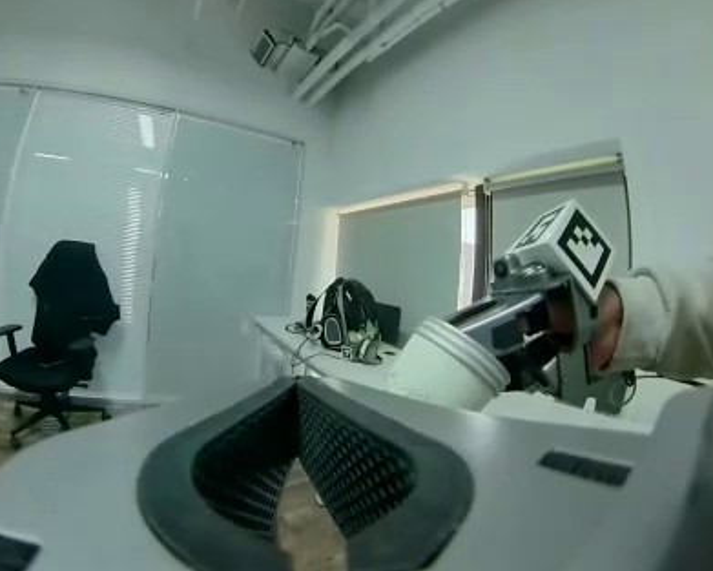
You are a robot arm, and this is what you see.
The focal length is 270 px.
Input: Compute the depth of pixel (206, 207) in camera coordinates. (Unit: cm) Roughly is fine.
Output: 181 centimetres
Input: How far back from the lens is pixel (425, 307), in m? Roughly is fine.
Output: 1.77 metres
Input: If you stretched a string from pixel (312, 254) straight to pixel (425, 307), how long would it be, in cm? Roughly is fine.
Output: 115 centimetres
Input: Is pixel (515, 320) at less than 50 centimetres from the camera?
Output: Yes
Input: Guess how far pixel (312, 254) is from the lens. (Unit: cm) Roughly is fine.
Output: 245 centimetres
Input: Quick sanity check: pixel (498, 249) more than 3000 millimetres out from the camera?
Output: No
